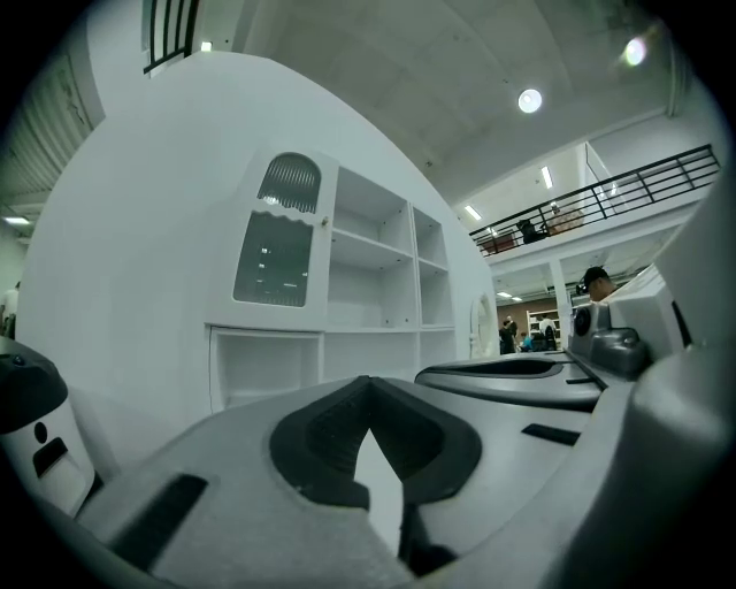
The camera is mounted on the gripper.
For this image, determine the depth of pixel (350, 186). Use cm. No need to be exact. 72 centimeters
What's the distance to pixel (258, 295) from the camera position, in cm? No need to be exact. 38 centimeters
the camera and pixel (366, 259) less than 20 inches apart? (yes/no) no
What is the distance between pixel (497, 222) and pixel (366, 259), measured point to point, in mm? 4567 millimeters
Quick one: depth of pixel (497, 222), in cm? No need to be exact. 356 centimeters
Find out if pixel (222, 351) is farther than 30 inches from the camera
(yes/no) no
